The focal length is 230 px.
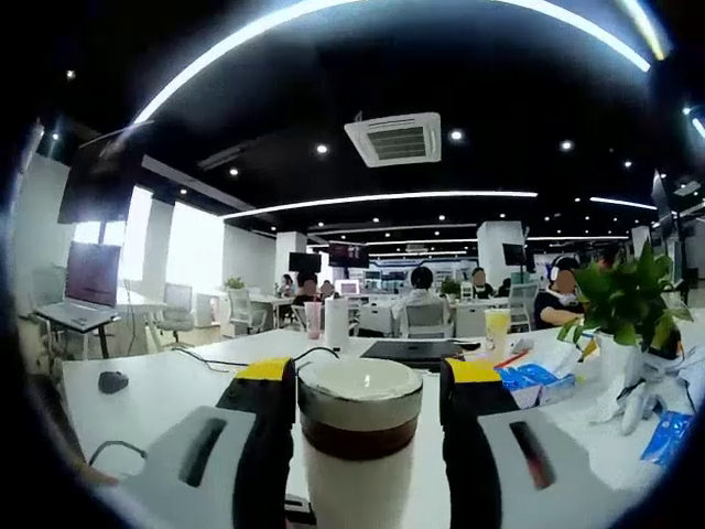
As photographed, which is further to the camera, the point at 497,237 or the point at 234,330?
the point at 497,237

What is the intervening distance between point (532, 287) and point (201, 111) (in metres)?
4.47

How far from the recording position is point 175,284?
236.9 centimetres

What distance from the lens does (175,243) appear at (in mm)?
3664

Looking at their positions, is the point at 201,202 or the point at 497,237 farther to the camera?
the point at 497,237

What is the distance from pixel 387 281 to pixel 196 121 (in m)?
5.15

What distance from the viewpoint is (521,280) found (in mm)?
2791

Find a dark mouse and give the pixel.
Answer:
(111, 382)

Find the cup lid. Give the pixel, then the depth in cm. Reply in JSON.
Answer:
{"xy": [359, 386], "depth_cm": 8.2}

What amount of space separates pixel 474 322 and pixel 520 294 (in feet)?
2.17

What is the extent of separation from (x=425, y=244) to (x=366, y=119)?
4.10 meters

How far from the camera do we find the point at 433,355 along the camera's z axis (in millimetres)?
681

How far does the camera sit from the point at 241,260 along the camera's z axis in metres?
5.57

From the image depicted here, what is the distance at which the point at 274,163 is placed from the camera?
10.762ft

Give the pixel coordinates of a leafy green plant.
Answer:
[629, 299]

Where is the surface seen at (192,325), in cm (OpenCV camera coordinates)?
(-231.4, 93.1, 236.4)

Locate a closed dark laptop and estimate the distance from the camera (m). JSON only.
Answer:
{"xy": [413, 352], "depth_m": 0.735}

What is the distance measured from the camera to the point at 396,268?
5.76 m

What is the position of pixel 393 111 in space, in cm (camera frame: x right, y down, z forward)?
(30.6, -156.0, 215.7)

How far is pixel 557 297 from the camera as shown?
3.734ft

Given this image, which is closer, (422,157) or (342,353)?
(342,353)
